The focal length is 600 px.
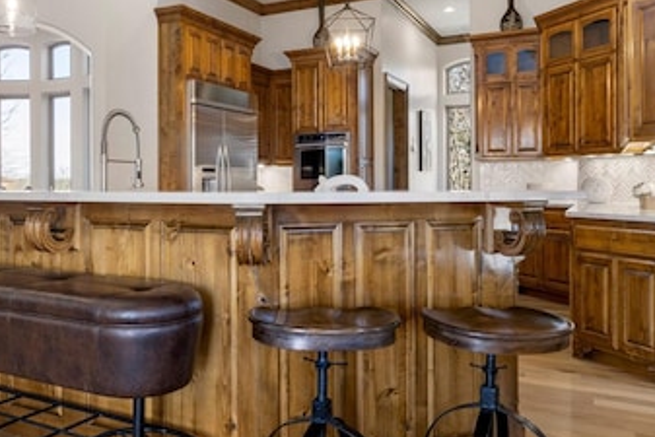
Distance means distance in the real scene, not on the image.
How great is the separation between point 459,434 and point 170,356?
1.22 meters

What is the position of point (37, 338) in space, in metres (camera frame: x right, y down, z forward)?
(-0.96, 0.40, 1.93)

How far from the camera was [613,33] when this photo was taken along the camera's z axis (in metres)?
4.96

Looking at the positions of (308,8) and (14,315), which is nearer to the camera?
(14,315)

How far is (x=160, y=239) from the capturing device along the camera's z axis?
7.30ft

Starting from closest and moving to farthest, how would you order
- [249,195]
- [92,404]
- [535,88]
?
[249,195] → [92,404] → [535,88]

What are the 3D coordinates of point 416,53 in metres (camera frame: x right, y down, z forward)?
(1.24, -2.37, 8.58)

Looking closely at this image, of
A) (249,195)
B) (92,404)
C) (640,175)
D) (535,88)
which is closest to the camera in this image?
(249,195)

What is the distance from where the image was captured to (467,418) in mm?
2462

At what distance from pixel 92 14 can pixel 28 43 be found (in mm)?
3168

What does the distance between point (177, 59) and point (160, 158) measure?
3.04 feet

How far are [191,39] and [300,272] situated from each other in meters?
3.95

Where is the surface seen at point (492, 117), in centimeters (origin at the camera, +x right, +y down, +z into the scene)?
(176, -111, 663)

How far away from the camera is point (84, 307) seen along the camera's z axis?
6.06 ft

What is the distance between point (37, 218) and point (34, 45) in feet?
19.7

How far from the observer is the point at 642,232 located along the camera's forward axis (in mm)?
3632

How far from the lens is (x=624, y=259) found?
12.3 ft

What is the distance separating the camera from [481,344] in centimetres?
184

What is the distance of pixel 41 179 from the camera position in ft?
24.3

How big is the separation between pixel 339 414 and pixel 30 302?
1148 millimetres

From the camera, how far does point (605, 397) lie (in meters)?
3.41

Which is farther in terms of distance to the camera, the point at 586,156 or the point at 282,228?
the point at 586,156

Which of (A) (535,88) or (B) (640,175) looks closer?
(B) (640,175)
